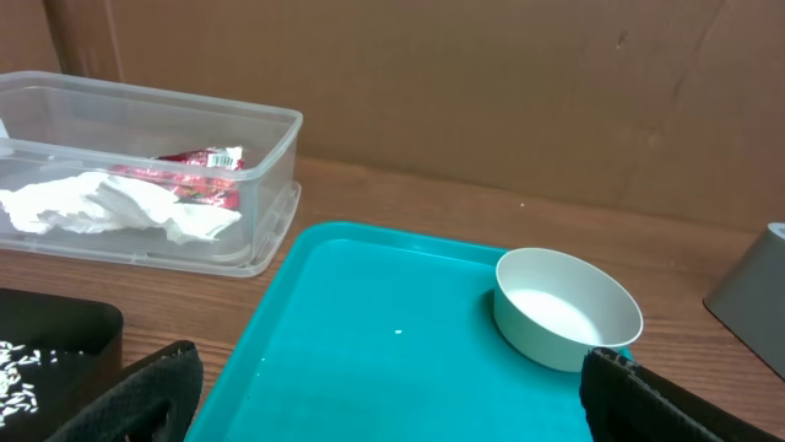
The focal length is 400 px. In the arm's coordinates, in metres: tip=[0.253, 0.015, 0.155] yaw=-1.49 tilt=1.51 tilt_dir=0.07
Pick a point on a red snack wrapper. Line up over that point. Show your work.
Red snack wrapper: at (198, 189)
Going straight down, the gripper lands: below the image
Gap right in the image ≈ -0.145 m
Gap up in the image ≈ 0.224 m
Image right, in the arm's axes = (cos(yaw), sin(yaw)) = (cos(-1.49), sin(-1.49)) = (0.081, -0.997)
Image up, in the arm's axes = (-sin(yaw), cos(yaw)) = (0.997, 0.081)
Move = gap right * image right + gap up * image up = -0.145 * (0.081, -0.997) + 0.224 * (0.997, 0.081) = (0.212, 0.163) m
Goal = tip + move = (0.253, 0.015) + (0.212, 0.163) = (0.465, 0.178) m
Length of the move = sqrt(0.212^2 + 0.163^2) = 0.267 m
Lined up before moving (within 0.02 m)? 0.267 >= 0.02, so no
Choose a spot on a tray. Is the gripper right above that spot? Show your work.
Tray: at (374, 360)
Going straight down, the gripper lands: below the image
Gap right in the image ≈ 0.012 m
Gap up in the image ≈ 0.141 m
Image right, in the arm's axes = (cos(yaw), sin(yaw)) = (cos(-1.49), sin(-1.49)) = (0.081, -0.997)
Image up, in the arm's axes = (-sin(yaw), cos(yaw)) = (0.997, 0.081)
Move = gap right * image right + gap up * image up = 0.012 * (0.081, -0.997) + 0.141 * (0.997, 0.081) = (0.142, -0.001) m
Goal = tip + move = (0.253, 0.015) + (0.142, -0.001) = (0.395, 0.014) m
Length of the move = sqrt(0.142^2 + (-0.001)^2) = 0.142 m
Lined up (within 0.02 m)? 0.142 >= 0.02, so no
